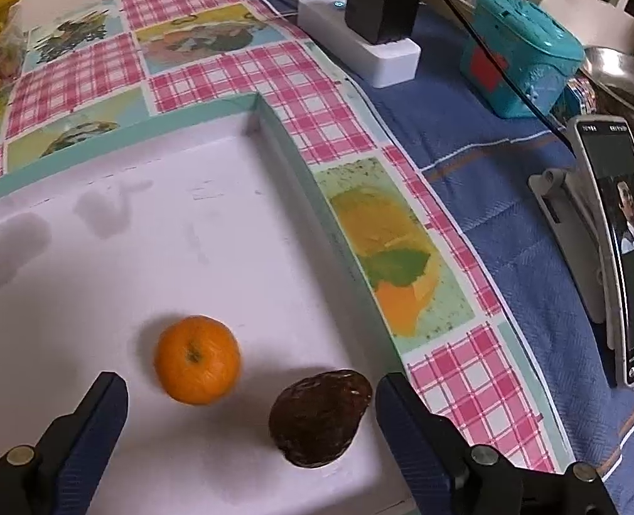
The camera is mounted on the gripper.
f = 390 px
Estimate the camera's range to the spot at pixel <383, 464>. Measure in centimetres. Roughly is fine.
approx. 15 cm
Camera-wise, the spot at pixel <410, 314> or the spot at pixel <489, 225>, which is closer?
the spot at pixel <410, 314>
depth of the spot at pixel <132, 475>
Measure in centimetres. Roughly is fine.
approx. 14 cm
Tell me whether the spot at pixel <184, 370> is closer to the camera than the spot at pixel <167, 207>. Answer yes or no.
yes
Estimate the camera's range to the spot at pixel <282, 311>. Measure in centimetres. Roughly is fine.
approx. 18 cm
Give the 3D distance separating the spot at pixel <184, 370> and the spot at pixel <282, 311>. Measure in centimetres. Roughly is fine.
approx. 6 cm
need distance the spot at pixel <132, 475> to the spot at pixel <383, 464>
Measure in centimetres. Roughly is fine.
approx. 11 cm
